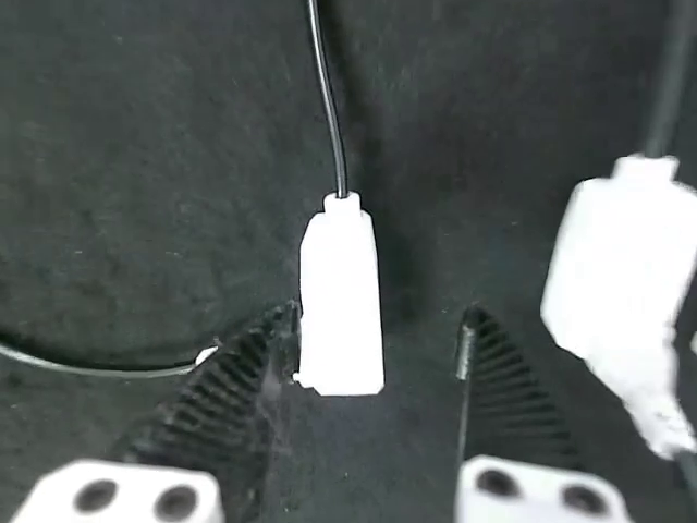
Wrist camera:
[INFO] front-most of the spot at <389, 315>, the spot at <634, 238>: The spot at <634, 238>.
[INFO] the spot at <37, 151> to the spot at <131, 113> straight line: 0.031 metres.
[INFO] the spot at <585, 393> depth estimate: 0.170 metres.
[INFO] depth to the spot at <500, 121>: 0.134 metres.
[INFO] the spot at <131, 113> observed depth: 0.138 metres.
[INFO] distance camera to the spot at <37, 151>: 0.143 metres.
[INFO] camera depth of the spot at <198, 101>: 0.135 metres.
